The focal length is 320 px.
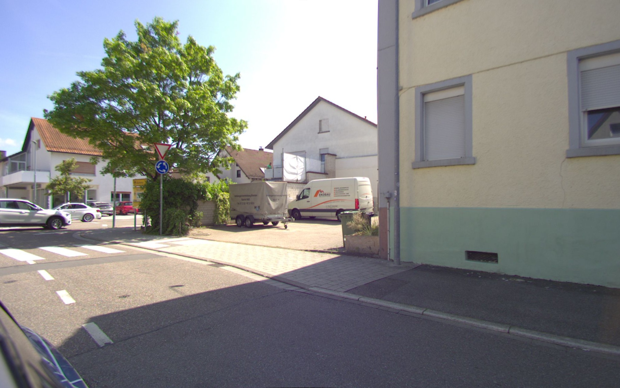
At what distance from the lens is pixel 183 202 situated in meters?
16.4

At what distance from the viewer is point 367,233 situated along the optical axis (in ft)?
30.3

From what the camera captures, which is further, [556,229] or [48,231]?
[48,231]

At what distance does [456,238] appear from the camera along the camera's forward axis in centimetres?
666

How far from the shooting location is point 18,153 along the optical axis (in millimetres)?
39844

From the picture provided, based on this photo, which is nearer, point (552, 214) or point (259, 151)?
point (552, 214)

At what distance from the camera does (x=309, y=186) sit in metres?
20.9

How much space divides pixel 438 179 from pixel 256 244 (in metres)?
6.74

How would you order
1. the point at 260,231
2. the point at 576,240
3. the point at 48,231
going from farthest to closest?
the point at 48,231
the point at 260,231
the point at 576,240

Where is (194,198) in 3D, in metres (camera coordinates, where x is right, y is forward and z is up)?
(-5.70, 16.55, -0.26)

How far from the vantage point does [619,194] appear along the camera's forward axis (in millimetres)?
5116

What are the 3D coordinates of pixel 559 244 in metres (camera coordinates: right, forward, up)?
(4.37, 5.54, -0.86)

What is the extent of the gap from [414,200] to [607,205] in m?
3.18

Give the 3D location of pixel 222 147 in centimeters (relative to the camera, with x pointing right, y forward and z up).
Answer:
(-428, 1672, 229)

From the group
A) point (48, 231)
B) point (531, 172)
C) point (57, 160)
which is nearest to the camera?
point (531, 172)

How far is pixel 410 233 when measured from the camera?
729 centimetres

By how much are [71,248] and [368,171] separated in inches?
786

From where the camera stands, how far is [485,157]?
20.9ft

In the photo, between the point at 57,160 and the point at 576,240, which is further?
the point at 57,160

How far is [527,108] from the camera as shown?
5929 millimetres

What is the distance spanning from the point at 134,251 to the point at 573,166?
11246 millimetres

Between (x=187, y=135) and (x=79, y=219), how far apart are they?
47.6 feet

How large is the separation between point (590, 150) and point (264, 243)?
9070mm
